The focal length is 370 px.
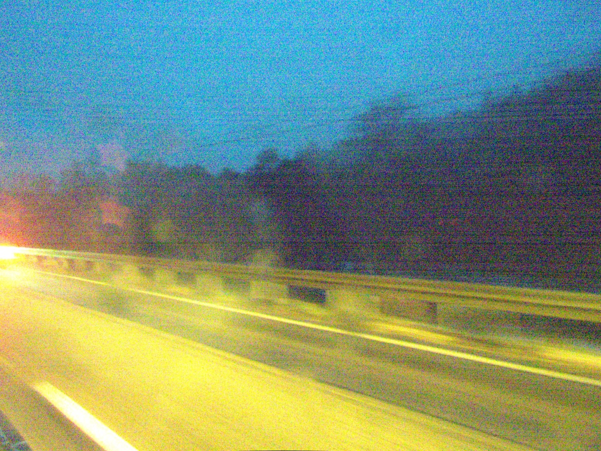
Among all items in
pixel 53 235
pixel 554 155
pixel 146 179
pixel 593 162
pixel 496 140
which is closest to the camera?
pixel 593 162

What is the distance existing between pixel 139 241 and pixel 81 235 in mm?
11246

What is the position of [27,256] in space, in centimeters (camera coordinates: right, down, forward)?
(-908, 102, 1211)

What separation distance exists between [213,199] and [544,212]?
54603 mm

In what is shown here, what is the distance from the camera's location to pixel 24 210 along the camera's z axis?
77.7 metres

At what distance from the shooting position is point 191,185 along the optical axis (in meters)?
65.7

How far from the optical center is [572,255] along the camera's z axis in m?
21.6

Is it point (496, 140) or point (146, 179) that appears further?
point (146, 179)

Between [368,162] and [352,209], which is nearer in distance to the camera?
[368,162]

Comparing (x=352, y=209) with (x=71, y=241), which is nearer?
(x=352, y=209)

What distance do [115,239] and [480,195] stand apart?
1513 inches

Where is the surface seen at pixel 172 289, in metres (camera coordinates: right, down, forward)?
(-11.37, 5.50, 32.85)

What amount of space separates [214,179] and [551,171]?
166 feet

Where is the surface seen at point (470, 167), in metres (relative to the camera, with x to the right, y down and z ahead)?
(12.97, -4.30, 29.27)

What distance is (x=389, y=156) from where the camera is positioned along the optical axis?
32872mm

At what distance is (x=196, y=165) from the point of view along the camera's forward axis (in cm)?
6439

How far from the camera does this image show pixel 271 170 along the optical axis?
207 ft

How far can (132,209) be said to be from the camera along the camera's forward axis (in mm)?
39721

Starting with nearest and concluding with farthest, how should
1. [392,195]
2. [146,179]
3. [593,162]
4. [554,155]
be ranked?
[593,162], [554,155], [392,195], [146,179]

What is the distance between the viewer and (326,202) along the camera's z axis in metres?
33.5

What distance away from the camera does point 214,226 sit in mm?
43213

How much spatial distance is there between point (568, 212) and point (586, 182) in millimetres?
3823

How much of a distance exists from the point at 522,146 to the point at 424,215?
12.9 meters
